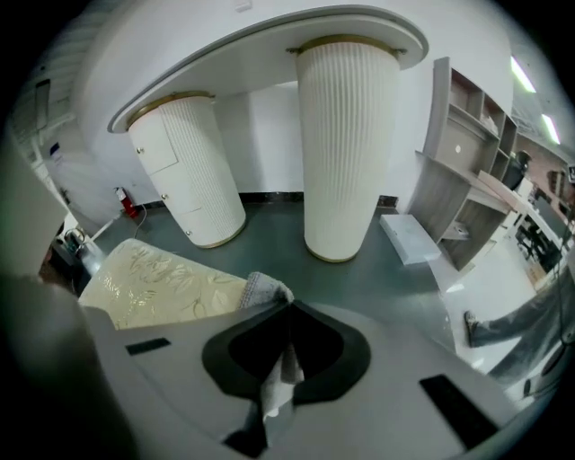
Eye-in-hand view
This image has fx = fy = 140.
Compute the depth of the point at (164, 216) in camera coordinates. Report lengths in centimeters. 108.6
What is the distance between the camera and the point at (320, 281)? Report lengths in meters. 0.544
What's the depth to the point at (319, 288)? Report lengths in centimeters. 52.1
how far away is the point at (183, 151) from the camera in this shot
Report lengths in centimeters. 39.3
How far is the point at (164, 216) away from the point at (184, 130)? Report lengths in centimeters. 116.7
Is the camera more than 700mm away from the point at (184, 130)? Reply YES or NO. NO
